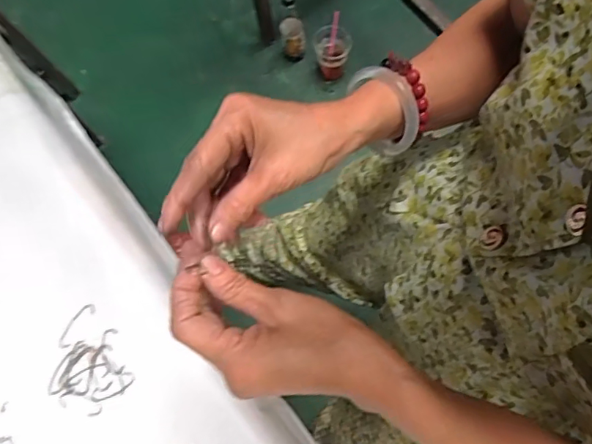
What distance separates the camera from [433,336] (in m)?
0.418

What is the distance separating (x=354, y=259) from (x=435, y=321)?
20.4cm

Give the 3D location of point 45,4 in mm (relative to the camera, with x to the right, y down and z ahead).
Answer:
(-658, -573, 1451)

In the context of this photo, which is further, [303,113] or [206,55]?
[206,55]

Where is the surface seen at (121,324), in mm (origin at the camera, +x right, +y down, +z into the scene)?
(-150, 91, 459)

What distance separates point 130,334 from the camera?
0.455 meters

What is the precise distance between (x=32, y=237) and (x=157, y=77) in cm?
102.2

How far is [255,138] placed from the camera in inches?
12.10

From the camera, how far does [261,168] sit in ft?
1.019

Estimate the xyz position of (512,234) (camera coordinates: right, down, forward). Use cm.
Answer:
(14.8, 0.8, 33.5)

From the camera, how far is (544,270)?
302 mm

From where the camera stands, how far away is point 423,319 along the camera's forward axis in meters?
0.423

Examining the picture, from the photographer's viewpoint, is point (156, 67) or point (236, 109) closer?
point (236, 109)

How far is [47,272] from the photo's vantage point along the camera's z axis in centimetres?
48.1

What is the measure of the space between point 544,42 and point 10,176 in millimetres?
466

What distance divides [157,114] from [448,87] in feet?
3.882

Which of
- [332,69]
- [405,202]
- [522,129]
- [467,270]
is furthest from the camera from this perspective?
[332,69]

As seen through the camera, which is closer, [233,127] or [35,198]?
[233,127]

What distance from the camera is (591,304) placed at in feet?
0.832

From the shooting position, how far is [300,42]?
1387 mm

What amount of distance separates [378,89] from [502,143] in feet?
0.296

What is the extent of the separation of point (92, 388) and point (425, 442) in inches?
11.52

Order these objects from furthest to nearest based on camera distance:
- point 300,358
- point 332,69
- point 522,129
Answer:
point 332,69 > point 522,129 > point 300,358
